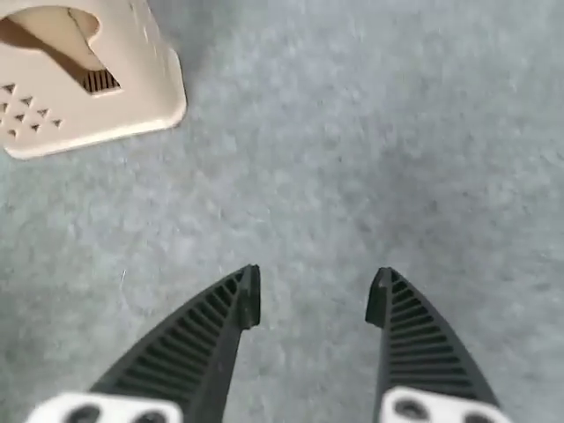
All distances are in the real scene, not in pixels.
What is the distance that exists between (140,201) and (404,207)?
0.640 ft

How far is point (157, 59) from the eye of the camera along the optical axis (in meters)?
0.263

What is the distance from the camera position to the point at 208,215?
29.3cm

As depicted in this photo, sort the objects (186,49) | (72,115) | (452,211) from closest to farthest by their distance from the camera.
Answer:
(72,115), (452,211), (186,49)

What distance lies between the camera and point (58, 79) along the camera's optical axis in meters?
0.221

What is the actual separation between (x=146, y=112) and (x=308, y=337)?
0.195m

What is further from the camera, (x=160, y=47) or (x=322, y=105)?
(x=322, y=105)

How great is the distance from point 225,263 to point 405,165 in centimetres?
15.1

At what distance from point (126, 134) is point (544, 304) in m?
0.314

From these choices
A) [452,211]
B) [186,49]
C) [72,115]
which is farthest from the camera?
[186,49]

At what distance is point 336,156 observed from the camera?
0.980 feet

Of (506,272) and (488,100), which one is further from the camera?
(488,100)

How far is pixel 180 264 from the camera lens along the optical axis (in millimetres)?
285

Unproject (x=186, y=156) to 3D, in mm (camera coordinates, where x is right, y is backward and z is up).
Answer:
(-81, -304, 42)

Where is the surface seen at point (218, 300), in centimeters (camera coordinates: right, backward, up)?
(-2.0, -11.0, -2.5)

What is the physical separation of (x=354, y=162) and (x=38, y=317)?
0.825 ft

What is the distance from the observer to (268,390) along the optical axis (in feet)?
0.861

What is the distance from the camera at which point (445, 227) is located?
284 mm

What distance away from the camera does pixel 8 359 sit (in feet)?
0.897

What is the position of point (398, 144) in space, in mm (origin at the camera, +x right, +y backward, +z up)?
(80, -299, 50)

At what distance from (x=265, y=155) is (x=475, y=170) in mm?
155

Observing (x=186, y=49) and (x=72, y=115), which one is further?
(x=186, y=49)

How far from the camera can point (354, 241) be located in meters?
0.284
